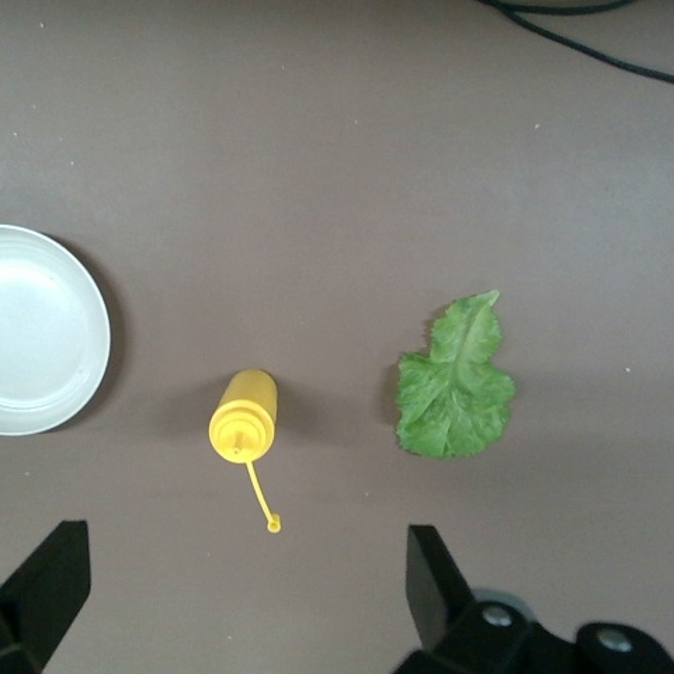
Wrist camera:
(1) If the yellow squeeze bottle at pixel (x=243, y=421) were stacked directly on top of the lettuce leaf, which way would the yellow squeeze bottle at pixel (x=243, y=421) have to shift sideways in the image: left or right?
Solution: right
(2) Someone behind the camera is looking at the yellow squeeze bottle at pixel (x=243, y=421). Which way should they turn their head to see the lettuce leaf, right or left?
Solution: right
